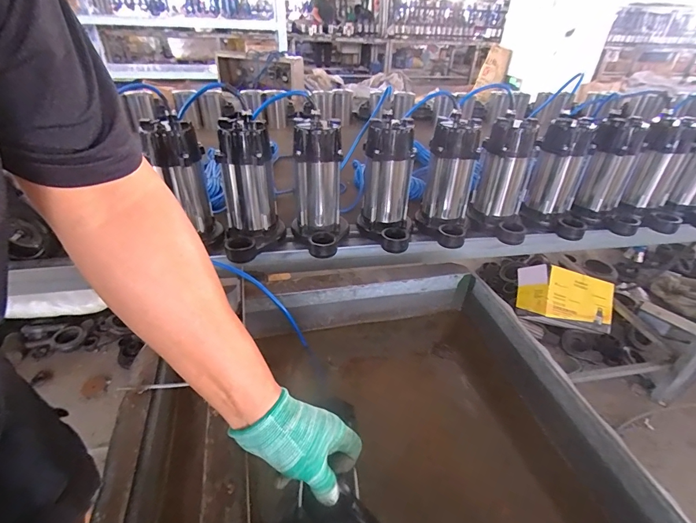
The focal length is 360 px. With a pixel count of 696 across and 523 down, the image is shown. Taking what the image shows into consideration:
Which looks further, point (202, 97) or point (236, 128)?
point (202, 97)

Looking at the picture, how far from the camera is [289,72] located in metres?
2.363

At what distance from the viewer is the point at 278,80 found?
2.411 meters

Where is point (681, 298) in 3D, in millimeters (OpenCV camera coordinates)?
(1546, 173, 1682)

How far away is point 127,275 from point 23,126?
0.127 metres

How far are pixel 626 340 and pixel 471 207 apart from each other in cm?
125.0

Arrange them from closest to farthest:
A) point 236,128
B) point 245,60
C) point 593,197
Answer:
1. point 236,128
2. point 593,197
3. point 245,60

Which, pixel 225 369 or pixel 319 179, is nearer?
pixel 225 369

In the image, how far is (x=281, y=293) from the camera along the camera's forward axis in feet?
2.076

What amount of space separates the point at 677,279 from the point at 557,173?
155.0 centimetres

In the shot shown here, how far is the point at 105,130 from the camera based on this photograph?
27.3 cm

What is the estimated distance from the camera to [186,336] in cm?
33.2

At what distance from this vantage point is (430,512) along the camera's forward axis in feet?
1.753

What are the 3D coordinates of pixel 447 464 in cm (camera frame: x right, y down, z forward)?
(16.2, 32.9, 58.9)

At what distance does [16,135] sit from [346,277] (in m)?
0.510

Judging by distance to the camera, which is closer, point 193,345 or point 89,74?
point 89,74

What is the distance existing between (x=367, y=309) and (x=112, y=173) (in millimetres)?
501

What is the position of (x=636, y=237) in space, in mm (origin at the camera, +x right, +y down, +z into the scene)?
(694, -58, 874)

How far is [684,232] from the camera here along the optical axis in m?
0.870

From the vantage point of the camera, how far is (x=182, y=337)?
33.1 centimetres

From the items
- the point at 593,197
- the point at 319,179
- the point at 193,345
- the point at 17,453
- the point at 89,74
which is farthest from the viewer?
the point at 593,197

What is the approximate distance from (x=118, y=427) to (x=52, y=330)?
4.523ft

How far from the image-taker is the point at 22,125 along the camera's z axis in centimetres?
23.2
